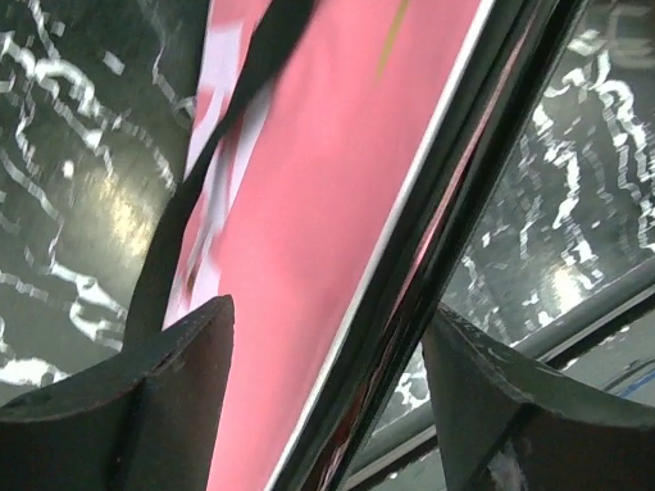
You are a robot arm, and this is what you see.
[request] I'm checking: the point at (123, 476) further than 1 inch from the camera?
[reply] yes
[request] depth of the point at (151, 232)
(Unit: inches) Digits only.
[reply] 11.0
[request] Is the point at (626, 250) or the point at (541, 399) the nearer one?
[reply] point at (541, 399)
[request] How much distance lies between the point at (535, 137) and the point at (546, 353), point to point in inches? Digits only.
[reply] 6.6
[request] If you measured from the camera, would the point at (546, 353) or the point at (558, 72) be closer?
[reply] point at (558, 72)
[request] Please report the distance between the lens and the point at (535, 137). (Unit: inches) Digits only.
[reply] 12.5
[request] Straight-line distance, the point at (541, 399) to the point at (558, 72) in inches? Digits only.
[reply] 11.4
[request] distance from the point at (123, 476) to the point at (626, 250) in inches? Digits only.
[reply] 15.2
